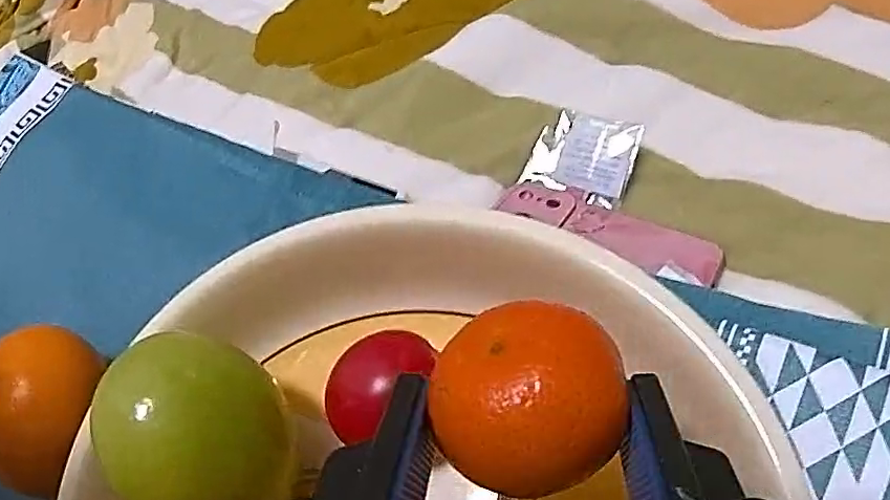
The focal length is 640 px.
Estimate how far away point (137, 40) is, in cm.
68.0
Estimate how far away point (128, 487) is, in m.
0.125
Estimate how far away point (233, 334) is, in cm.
17.4
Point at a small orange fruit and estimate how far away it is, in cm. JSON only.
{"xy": [529, 385], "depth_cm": 10.0}
